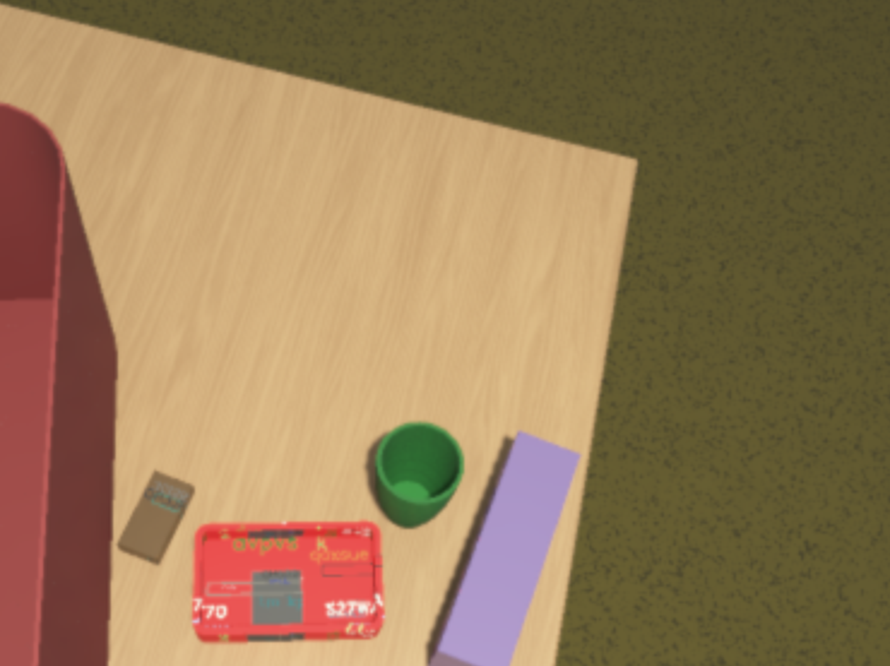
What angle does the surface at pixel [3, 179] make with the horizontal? Approximately 90 degrees.
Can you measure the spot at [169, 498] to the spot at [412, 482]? Approximately 17.0cm.
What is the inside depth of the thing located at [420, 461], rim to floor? Approximately 7.7cm.
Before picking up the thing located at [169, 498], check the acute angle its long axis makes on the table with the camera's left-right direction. Approximately 71 degrees.
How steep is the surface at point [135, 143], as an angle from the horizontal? Approximately 0 degrees.
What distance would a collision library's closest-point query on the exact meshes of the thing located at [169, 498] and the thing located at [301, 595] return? Approximately 1.7cm.
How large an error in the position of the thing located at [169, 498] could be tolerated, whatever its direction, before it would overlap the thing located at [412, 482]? Approximately 12.5cm.
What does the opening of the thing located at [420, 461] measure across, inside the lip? Approximately 5.1cm.
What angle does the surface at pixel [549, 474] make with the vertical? Approximately 90 degrees.
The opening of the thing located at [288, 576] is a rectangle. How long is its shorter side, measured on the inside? Approximately 6.6cm.
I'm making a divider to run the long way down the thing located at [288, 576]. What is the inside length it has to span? Approximately 11.4cm.
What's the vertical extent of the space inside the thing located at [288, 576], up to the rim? Approximately 1.9cm.
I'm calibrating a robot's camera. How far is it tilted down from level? Approximately 60 degrees.
